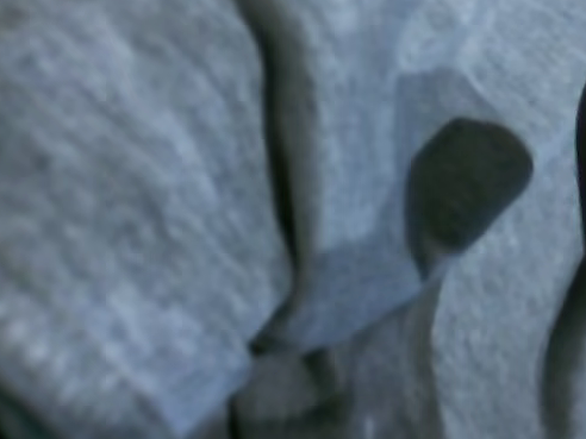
The distance between the lens and point (583, 6) is 168 millimetres.
In this image, the depth of point (579, 17) is roughly 167 millimetres.
The picture puts point (532, 269) at a depth of 166 millimetres.
The distance from the camera to point (382, 374) is 122 millimetres.
The camera depth at point (497, 392) is 149 millimetres.
